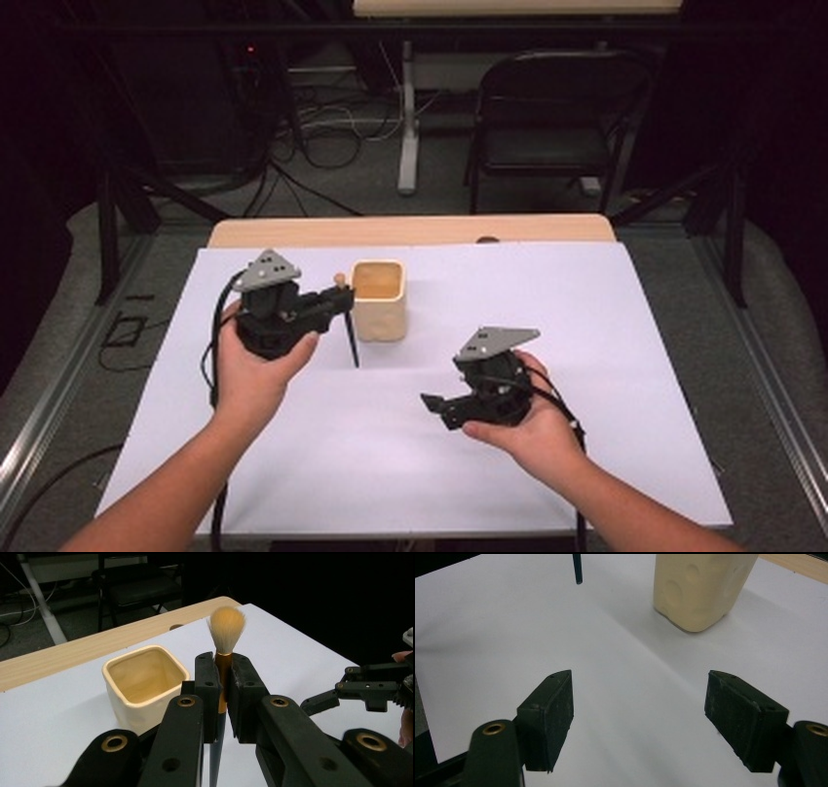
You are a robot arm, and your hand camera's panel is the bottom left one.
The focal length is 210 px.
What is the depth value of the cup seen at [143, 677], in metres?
About 0.299 metres
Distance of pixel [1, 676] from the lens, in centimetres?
About 36.3 centimetres
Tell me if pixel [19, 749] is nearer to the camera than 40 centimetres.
Yes
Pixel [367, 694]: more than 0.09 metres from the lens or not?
Yes
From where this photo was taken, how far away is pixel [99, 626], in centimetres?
About 133.9 centimetres
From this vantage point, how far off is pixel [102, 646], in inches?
About 17.6 inches
